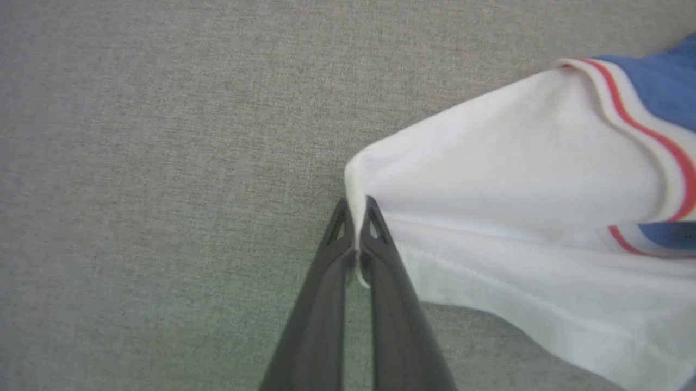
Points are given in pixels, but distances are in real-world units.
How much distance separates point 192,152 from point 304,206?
5.6 centimetres

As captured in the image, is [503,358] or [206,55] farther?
[206,55]

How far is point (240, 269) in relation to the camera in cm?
11.0

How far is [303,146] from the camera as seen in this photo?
0.386 ft

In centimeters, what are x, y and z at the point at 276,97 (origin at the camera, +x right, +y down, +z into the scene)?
(-3.2, -4.1, 12.2)

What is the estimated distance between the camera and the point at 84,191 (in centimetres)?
11.6

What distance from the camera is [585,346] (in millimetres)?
107

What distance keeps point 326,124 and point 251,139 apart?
3.4cm

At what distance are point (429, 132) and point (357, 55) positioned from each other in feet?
0.160

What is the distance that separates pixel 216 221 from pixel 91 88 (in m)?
0.094

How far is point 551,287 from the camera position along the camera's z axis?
0.348ft

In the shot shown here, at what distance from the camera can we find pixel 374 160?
0.113 meters

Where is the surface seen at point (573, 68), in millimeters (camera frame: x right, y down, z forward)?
(103, -54, 119)

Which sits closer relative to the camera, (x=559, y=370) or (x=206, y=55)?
(x=559, y=370)

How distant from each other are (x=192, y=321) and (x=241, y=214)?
0.157 feet

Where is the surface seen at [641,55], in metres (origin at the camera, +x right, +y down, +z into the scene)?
(0.140, -0.063, 0.119)

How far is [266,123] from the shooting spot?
120 mm

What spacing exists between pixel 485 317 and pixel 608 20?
0.153 m

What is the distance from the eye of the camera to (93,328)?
0.352 feet

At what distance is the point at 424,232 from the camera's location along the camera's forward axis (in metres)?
0.113
